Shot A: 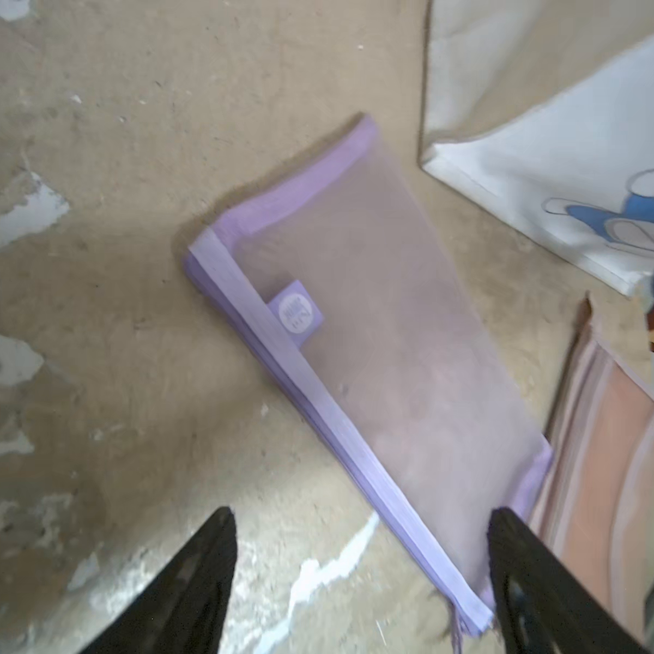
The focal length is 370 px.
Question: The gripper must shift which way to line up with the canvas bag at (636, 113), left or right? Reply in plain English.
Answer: Should be right.

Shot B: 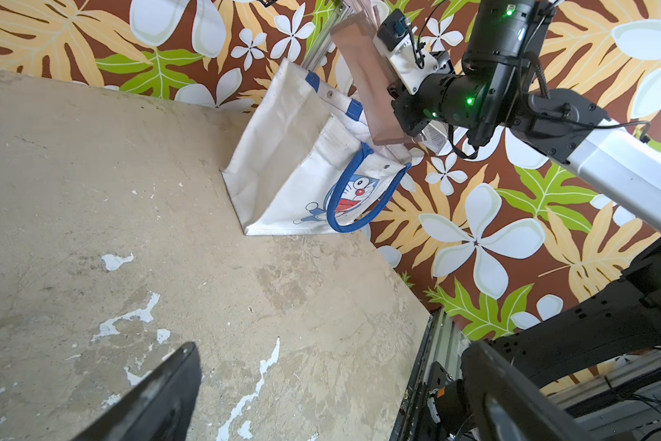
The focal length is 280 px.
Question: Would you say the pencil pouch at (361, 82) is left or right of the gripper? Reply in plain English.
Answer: Right!

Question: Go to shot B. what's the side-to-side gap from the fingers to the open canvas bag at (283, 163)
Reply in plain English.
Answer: For the open canvas bag at (283, 163): 8.2 cm to the left.

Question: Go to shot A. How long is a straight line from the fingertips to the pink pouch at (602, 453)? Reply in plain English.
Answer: 25.9 cm from the fingertips.

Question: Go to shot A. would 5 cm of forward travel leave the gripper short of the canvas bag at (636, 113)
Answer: Yes.

